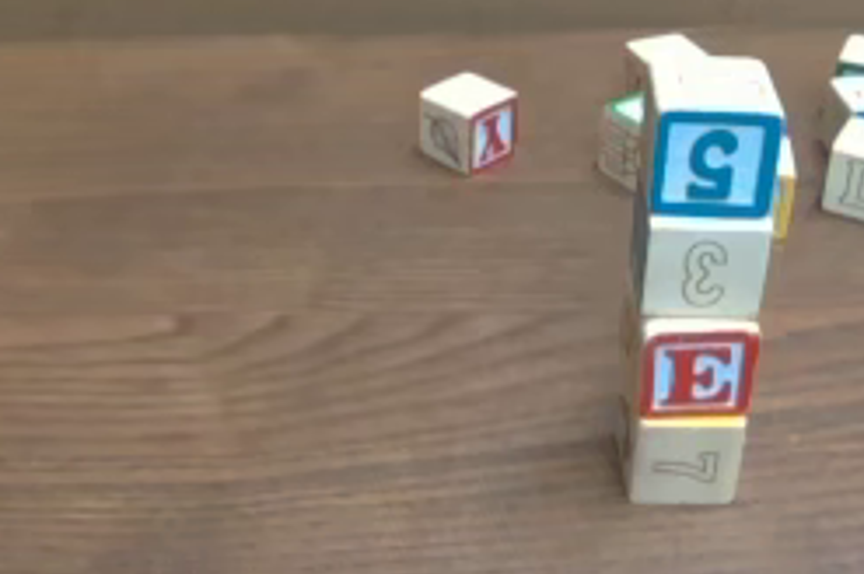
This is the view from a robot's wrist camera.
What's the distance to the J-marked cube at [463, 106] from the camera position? about 472 mm
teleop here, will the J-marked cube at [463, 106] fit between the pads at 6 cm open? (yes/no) yes
